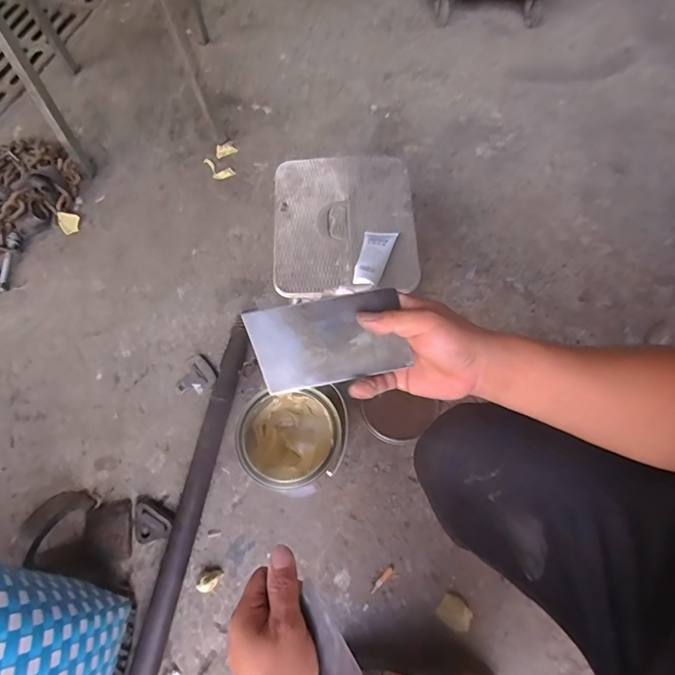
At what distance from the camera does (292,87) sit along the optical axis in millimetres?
1169

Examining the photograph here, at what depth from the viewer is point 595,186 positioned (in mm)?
1026

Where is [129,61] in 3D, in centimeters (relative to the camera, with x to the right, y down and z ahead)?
(-59.9, -79.6, 120.2)

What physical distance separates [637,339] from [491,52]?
1024 mm

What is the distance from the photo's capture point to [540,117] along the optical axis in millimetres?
1213

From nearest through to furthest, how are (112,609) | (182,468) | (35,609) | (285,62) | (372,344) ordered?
(372,344)
(35,609)
(112,609)
(182,468)
(285,62)

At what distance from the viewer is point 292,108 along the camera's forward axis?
1.111 metres

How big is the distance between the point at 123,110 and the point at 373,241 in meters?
0.942

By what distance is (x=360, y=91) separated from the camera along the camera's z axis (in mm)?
1142

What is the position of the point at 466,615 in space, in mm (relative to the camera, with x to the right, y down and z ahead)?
(201, 432, 648)

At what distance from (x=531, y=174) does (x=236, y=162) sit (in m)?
0.738

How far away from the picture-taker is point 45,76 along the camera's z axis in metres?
1.252

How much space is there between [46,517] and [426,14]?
1611 mm

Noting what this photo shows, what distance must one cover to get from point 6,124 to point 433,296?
124.4 cm

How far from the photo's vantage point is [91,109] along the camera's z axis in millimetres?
1165

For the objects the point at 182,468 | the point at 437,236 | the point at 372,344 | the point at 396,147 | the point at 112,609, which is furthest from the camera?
the point at 396,147

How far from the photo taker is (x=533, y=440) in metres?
0.409

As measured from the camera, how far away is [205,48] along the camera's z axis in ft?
4.047

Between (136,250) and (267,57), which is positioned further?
(267,57)

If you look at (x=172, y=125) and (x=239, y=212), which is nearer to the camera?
(x=239, y=212)

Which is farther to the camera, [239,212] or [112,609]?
[239,212]

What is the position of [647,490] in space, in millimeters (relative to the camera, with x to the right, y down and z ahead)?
(267, 132, 360)

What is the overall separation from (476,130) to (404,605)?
1091 millimetres
